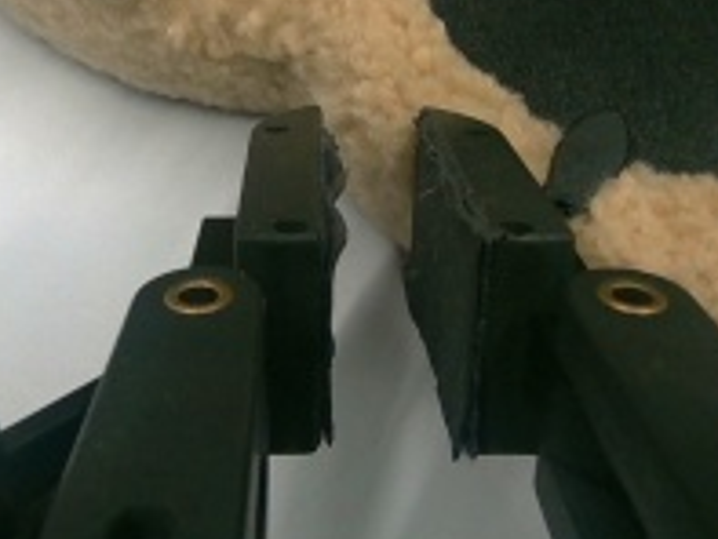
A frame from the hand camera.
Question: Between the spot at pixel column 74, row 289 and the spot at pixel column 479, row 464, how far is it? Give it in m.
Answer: 0.066 m

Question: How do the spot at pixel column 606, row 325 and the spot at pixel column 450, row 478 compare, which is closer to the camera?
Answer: the spot at pixel column 606, row 325

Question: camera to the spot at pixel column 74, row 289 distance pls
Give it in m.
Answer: 0.122 m

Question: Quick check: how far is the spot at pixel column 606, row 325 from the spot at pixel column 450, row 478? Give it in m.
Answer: 0.048 m

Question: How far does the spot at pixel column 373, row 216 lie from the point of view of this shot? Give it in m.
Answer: 0.117 m

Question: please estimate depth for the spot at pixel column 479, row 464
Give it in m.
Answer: 0.113 m

